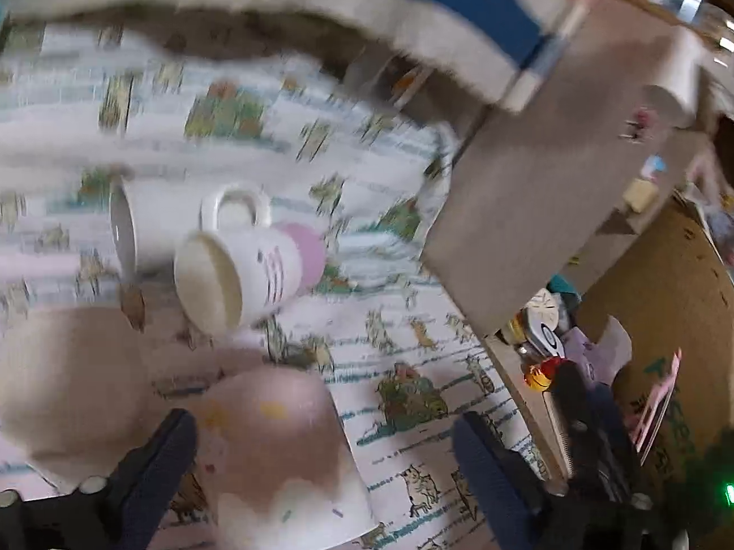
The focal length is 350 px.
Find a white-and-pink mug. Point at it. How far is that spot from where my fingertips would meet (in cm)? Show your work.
Where the fingertips would meet: at (321, 408), depth ≈ 13.1 cm
White-and-pink mug: at (249, 268), depth ≈ 21.6 cm
Forward = object depth - fingertip depth = 21.6 - 13.1 = 8.5 cm
Right of the fingertips ≈ -4.5 cm
Down from the fingertips ≈ -6.6 cm
Distance = √(forward² + right² + down²) = √(8.5² + (-4.5)² + (-6.6)²) = 11.7 cm
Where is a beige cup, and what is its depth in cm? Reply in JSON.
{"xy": [69, 387], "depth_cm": 10.1}
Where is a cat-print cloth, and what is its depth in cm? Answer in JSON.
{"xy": [381, 302], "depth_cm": 35.5}
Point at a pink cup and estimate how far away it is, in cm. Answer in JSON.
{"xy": [287, 463], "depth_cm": 13.8}
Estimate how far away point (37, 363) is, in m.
0.10
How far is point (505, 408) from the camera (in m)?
0.34
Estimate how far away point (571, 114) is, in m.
0.26
